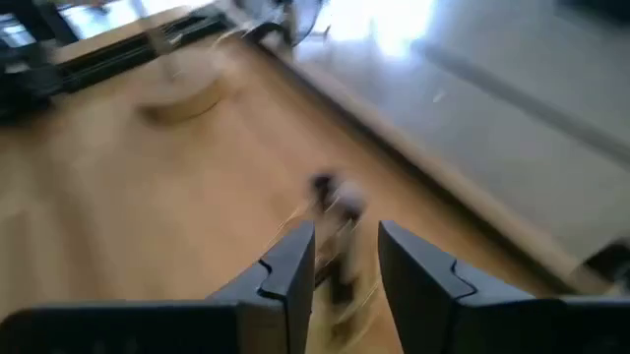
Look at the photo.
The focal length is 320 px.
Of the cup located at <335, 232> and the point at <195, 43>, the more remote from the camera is the point at <195, 43>.
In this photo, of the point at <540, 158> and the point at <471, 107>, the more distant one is the point at <471, 107>.
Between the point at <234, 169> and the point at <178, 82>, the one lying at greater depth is the point at <178, 82>.
